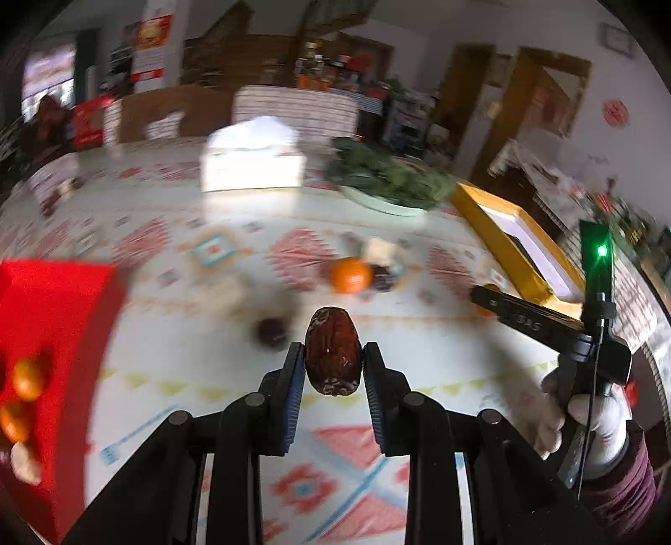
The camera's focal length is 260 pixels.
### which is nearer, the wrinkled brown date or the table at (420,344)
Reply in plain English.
The wrinkled brown date, I think.

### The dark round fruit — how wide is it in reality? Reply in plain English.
Maybe 0.9 inches.

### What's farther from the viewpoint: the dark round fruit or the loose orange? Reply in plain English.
The loose orange is farther.

